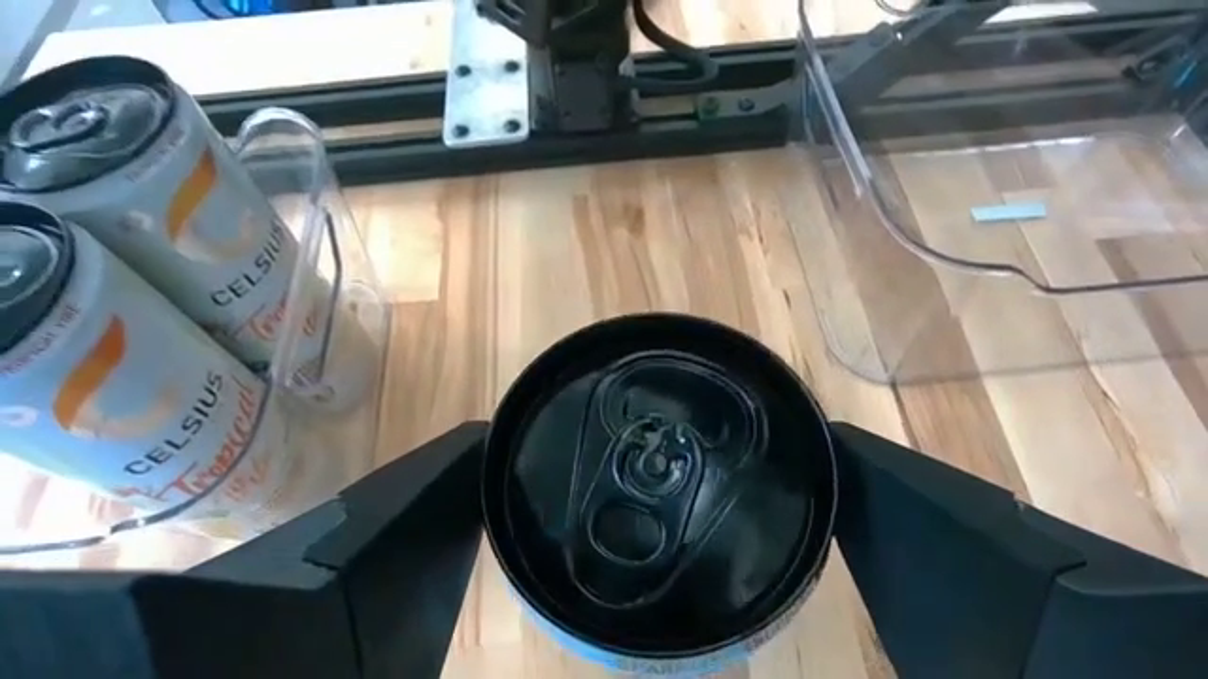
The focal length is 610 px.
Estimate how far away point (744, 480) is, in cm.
9.3
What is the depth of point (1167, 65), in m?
0.346
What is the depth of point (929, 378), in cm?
28.8
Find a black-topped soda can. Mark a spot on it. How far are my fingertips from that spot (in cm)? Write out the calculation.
Where the fingertips would meet: at (664, 451), depth ≈ 11.0 cm
Black-topped soda can: at (661, 470), depth ≈ 9.4 cm
Ahead = object depth − fingertip depth = 9.4 − 11.0 = -1.6 cm
Right of the fingertips ≈ -0.2 cm
Down from the fingertips ≈ 0.0 cm
Distance = √(ahead² + right² + down²) = √((-1.6)² + (-0.2)² + 0.0²) = 1.6 cm
